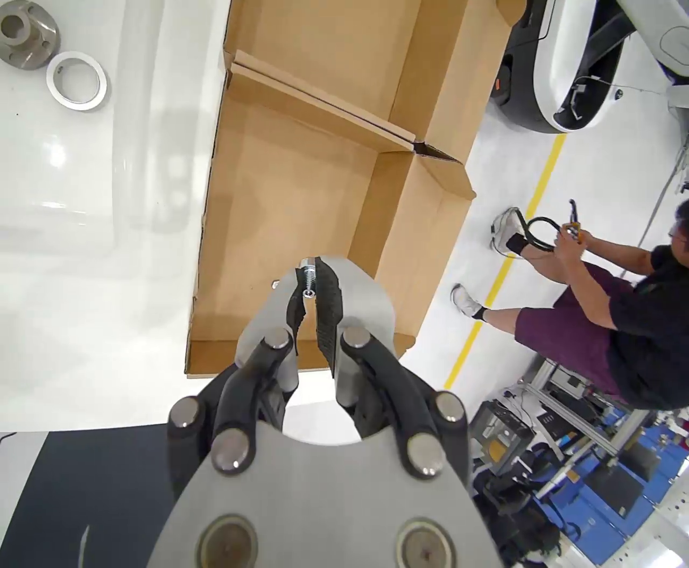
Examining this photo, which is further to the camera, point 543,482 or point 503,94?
point 543,482

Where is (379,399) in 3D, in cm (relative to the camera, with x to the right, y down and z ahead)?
(1.4, 3.7, 7.5)

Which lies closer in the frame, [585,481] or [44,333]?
[44,333]

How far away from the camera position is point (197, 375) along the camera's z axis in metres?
0.297

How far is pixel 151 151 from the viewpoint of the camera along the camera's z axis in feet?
0.852

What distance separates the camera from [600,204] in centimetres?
203.3

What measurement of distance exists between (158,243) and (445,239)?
1.567 feet

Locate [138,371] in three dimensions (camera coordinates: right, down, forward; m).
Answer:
(-0.254, 0.129, 0.335)

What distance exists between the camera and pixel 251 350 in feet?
0.287

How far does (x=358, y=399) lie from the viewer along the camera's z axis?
0.091 metres

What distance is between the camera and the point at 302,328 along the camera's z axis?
414 mm

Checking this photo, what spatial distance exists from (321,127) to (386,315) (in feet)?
0.943

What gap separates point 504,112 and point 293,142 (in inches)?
54.43

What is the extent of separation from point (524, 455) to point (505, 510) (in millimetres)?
678

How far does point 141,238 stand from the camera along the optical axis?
28.4 centimetres

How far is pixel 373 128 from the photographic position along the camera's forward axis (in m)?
0.278

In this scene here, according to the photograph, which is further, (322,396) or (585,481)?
(585,481)
